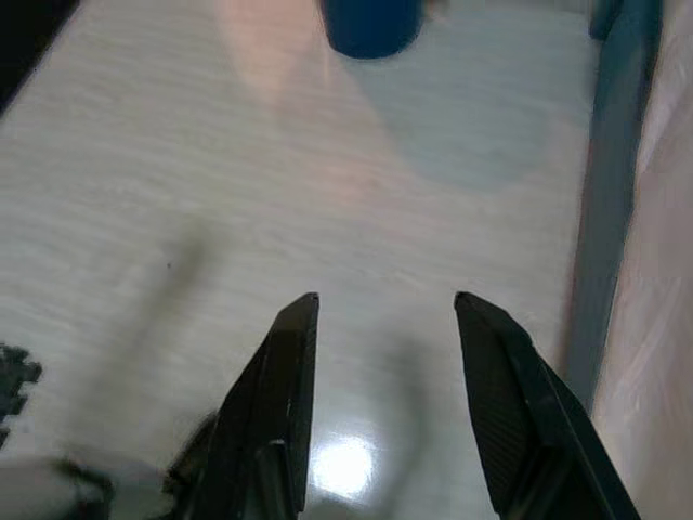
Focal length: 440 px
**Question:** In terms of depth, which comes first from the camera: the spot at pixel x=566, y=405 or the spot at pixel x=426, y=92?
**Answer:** The spot at pixel x=566, y=405

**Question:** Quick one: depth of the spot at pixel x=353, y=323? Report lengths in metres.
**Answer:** 0.725 metres

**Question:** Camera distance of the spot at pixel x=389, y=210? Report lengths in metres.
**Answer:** 0.828 metres

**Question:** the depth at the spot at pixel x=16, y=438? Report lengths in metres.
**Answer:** 0.698 metres

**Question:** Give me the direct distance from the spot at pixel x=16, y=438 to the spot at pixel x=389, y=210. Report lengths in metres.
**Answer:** 0.723 metres

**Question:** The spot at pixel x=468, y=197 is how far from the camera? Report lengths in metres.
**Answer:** 0.837 metres

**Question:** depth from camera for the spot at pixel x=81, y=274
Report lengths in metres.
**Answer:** 0.823 metres

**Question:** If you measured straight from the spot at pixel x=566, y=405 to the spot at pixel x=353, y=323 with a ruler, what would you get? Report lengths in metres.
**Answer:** 0.659 metres

